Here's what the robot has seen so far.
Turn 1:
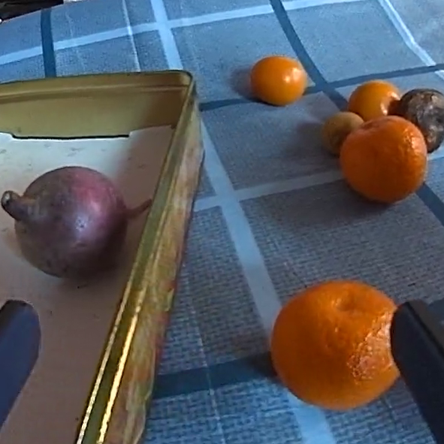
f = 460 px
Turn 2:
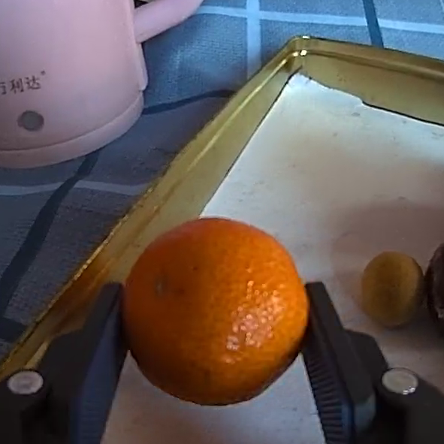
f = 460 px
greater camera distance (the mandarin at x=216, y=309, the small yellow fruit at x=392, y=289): The small yellow fruit.
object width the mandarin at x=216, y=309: 42 millimetres.
